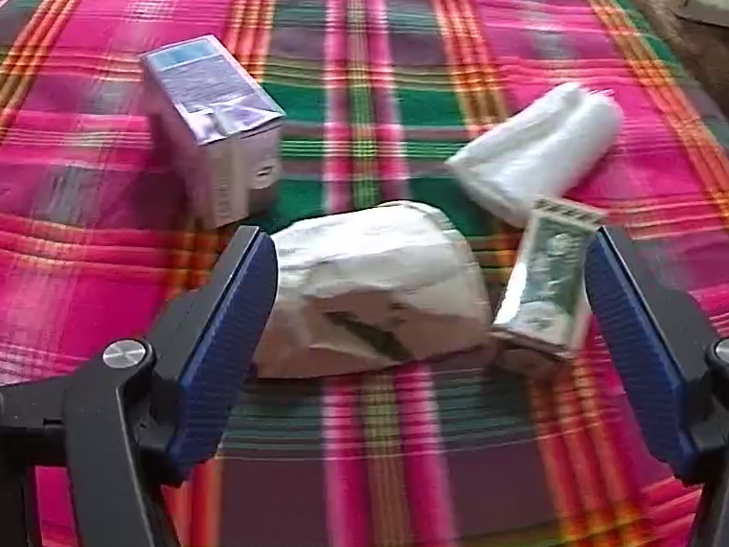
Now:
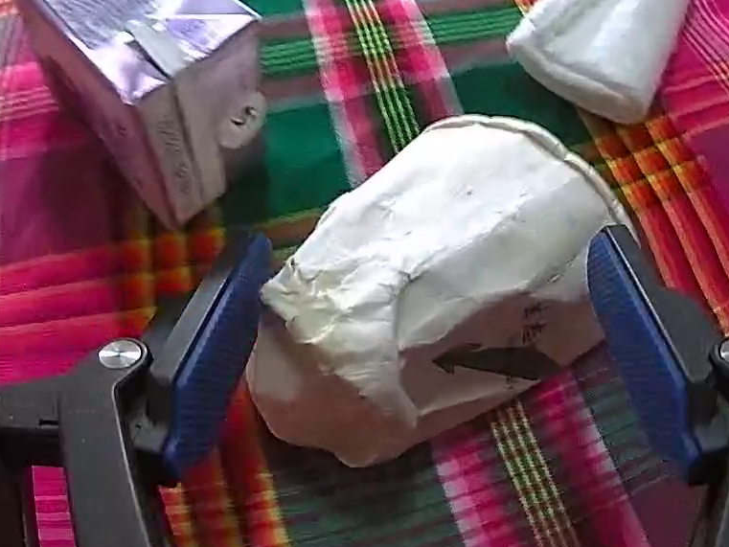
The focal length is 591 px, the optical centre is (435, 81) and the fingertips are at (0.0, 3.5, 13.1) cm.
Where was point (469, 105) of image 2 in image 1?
[414, 198]
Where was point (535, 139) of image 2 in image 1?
[433, 218]
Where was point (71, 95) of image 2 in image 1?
[165, 140]
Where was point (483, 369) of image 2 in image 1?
[360, 336]
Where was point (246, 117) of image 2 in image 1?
[267, 171]
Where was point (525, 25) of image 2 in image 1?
[462, 152]
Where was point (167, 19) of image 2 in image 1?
[232, 107]
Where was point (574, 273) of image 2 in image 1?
[430, 294]
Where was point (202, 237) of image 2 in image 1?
[226, 236]
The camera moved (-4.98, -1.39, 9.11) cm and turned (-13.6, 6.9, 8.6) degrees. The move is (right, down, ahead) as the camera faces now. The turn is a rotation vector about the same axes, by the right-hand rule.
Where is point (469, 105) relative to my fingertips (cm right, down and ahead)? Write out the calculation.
In image 1: (414, 198)
Lens distortion: small
With the camera's turn undone = (414, 198) rotated by (13.6, -6.9, -8.6) degrees = (350, 64)
Shift in x = 350 − 469 = -119 px
Pixels from centre = 350 − 435 = -85 px
Depth = (focal length × move right − pixels from centre × move ahead) ÷ shift = (591 × (-4.98) − (-85) × 9.11) ÷ (-119) = (-2943.18 − (-774.35)) ÷ (-119) = -2168.83 ÷ (-119) = 18.2 cm
Right of the camera = (x − centre x) × depth ÷ focal length = (469 − 435) × 18.2 ÷ 591 = 1.0 cm
Down from the camera = (y − centre y) × depth ÷ focal length = (105 − 81) × 18.2 ÷ 591 = 0.7 cm
From the fingertips = (right, down, depth) − fingertips = (1.0, 0.7, 18.2) − (0.0, 3.5, 13.1) = (1.0, -2.8, 5.1) cm
Between the fingers? no
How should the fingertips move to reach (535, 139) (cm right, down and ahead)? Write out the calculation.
In image 1: (433, 218)
Lens distortion: small
With the camera's turn undone = (433, 218) rotated by (13.6, -6.9, -8.6) degrees = (372, 80)
Shift in x = 372 − 535 = -163 px
Pixels from centre = 372 − 435 = -63 px
Depth = (focal length × move right − pixels from centre × move ahead) ÷ shift = (591 × (-4.98) − (-63) × 9.11) ÷ (-163) = (-2943.18 − (-573.93)) ÷ (-163) = -2369.25 ÷ (-163) = 14.5 cm
Right of the camera = (x − centre x) × depth ÷ focal length = (535 − 435) × 14.5 ÷ 591 = 2.5 cm
Down from the camera = (y − centre y) × depth ÷ focal length = (139 − 81) × 14.5 ÷ 591 = 1.4 cm
From the fingertips = (right, down, depth) − fingertips = (2.5, 1.4, 14.5) − (0.0, 3.5, 13.1) = (2.5, -2.1, 1.4) cm
Between the fingers? no
